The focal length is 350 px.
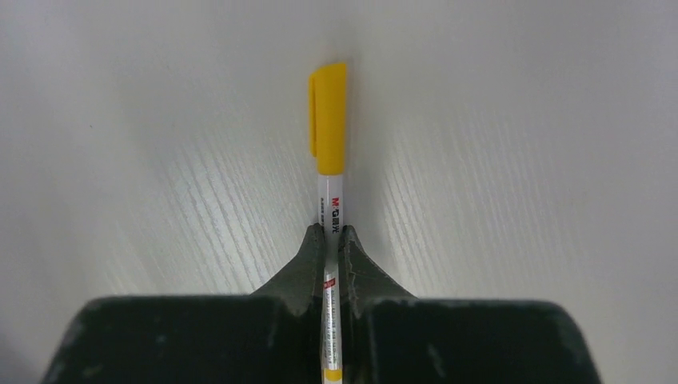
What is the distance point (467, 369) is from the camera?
1.20 inches

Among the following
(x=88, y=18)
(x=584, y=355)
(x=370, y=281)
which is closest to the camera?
(x=584, y=355)

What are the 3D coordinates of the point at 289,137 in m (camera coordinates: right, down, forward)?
(-0.020, -0.023, 0.145)

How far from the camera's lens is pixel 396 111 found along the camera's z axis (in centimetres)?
14.2

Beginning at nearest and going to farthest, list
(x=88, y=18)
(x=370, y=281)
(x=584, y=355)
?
1. (x=584, y=355)
2. (x=370, y=281)
3. (x=88, y=18)

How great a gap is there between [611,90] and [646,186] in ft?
0.154

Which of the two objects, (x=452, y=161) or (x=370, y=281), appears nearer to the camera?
(x=370, y=281)

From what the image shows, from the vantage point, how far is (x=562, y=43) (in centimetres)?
13.6

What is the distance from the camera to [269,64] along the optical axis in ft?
0.451

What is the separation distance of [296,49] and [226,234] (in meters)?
0.085

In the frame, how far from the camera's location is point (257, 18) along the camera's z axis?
133 millimetres

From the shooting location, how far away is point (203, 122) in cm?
14.3

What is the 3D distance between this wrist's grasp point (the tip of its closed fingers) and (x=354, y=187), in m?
0.021

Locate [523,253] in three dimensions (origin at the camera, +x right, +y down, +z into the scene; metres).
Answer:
(0.086, 0.028, 0.158)

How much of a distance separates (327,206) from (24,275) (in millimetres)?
146

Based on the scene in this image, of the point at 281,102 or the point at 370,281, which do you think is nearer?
the point at 370,281

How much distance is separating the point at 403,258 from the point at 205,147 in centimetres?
10.0

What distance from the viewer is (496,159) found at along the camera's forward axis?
148mm

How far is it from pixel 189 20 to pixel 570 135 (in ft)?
0.533

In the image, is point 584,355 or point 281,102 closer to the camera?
point 584,355

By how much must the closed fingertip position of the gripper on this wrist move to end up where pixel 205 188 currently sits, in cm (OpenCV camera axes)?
(-5.6, -1.9, 0.0)

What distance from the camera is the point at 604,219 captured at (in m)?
0.155

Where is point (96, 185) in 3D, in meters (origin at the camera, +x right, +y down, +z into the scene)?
(-0.105, -0.003, 0.149)

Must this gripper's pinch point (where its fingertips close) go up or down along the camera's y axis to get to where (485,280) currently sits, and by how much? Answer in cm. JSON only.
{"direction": "down", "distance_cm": 2.4}

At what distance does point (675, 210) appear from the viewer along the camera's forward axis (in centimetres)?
15.4

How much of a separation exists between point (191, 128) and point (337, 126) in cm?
6.2

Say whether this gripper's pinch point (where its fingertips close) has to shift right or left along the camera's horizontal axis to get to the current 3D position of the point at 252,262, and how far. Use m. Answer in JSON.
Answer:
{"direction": "left", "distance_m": 0.037}
